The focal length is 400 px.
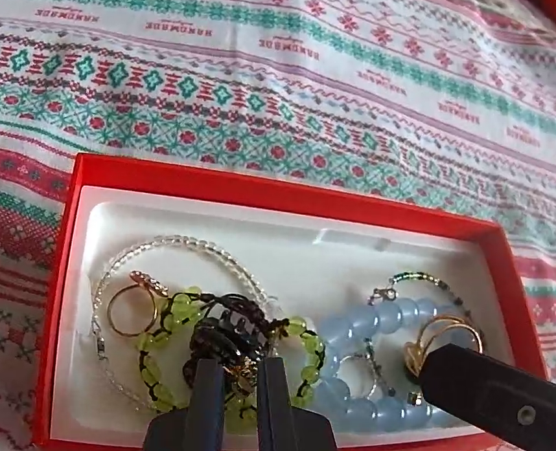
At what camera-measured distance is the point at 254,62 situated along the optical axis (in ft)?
0.913

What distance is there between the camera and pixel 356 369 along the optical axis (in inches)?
6.36

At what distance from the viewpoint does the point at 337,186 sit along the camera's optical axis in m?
0.238

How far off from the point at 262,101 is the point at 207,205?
0.102 m

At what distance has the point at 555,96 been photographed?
393 millimetres

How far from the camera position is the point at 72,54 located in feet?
0.729

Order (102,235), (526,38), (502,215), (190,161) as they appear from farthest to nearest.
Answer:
(526,38) → (502,215) → (190,161) → (102,235)

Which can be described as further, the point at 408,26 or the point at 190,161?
the point at 408,26

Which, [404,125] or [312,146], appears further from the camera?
[404,125]

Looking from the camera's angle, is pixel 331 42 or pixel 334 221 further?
pixel 331 42

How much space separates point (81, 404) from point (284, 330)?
0.067 meters

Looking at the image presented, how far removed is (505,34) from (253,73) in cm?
29.8

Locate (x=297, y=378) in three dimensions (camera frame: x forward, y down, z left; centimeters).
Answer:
(14.4, 4.8, -0.7)

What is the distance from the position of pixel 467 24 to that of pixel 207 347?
38.2 cm

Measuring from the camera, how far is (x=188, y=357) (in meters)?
0.142

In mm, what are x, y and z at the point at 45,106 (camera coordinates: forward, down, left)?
(202, -57, 109)

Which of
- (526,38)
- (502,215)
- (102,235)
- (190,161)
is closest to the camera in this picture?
(102,235)

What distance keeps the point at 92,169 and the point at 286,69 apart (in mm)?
169

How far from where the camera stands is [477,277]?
7.82 inches

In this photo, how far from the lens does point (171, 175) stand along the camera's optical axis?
0.525 ft

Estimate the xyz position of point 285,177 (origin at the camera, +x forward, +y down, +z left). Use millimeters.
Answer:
(229, -23, -4)

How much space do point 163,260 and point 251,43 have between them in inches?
7.23

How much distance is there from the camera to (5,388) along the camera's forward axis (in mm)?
143
